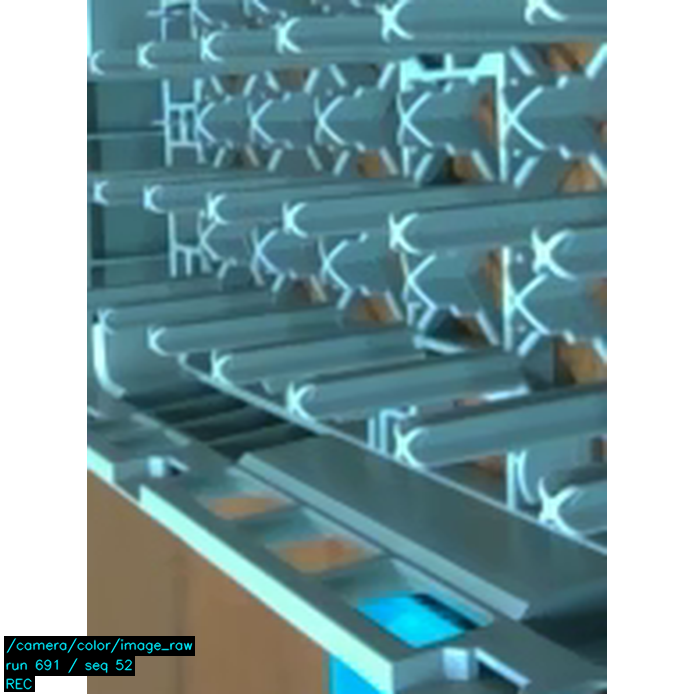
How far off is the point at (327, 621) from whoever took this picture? 32 centimeters
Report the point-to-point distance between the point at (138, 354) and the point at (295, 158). 15 centimeters
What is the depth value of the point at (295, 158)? 48 centimeters
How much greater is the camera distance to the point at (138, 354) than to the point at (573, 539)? 21 centimeters
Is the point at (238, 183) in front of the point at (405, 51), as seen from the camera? no
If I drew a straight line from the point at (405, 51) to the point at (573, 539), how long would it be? 17 centimeters
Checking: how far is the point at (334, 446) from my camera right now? 45 centimeters
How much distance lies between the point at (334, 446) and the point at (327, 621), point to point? 13 centimeters
